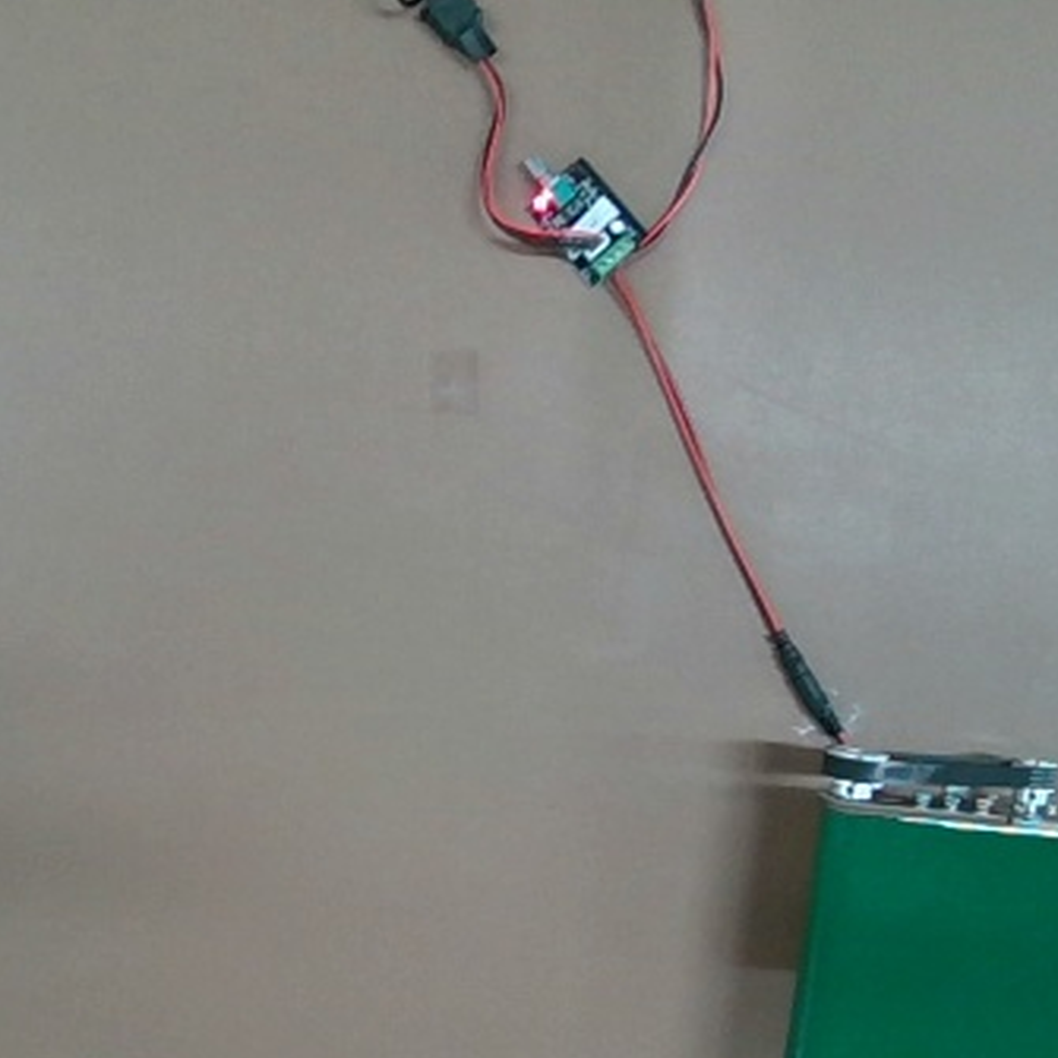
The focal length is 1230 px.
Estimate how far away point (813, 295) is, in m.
0.587
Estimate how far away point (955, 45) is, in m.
0.573
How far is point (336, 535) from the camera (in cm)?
59.5
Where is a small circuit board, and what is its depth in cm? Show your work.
Location: (573, 203)
Endpoints: (535, 161), (621, 262)
Span in the image = sqrt((621 - 535)^2 + (262 - 161)^2) = 133 px
Physical span ≈ 6.2 cm
Depth = focal length * physical span / span in the image = 1230 * 6.2 / 133 = 57.3 cm
